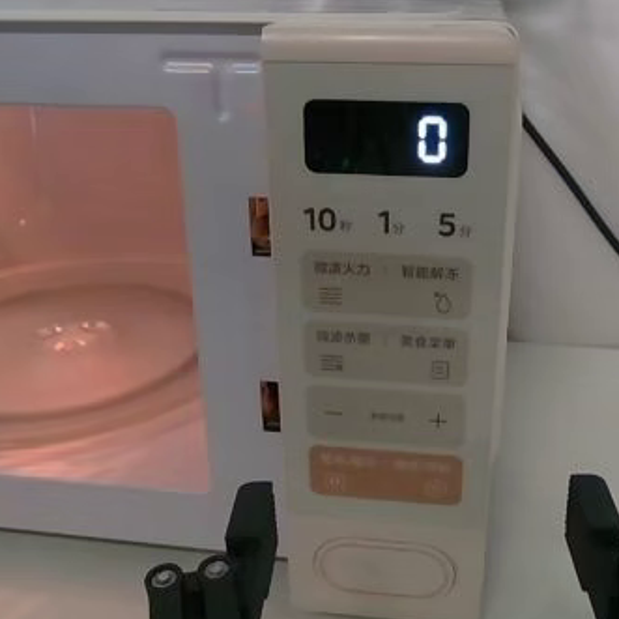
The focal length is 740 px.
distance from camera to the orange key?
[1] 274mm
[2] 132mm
1
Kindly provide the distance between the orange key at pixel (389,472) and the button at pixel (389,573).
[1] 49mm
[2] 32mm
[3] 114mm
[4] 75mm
1
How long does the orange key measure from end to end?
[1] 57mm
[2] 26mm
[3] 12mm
1
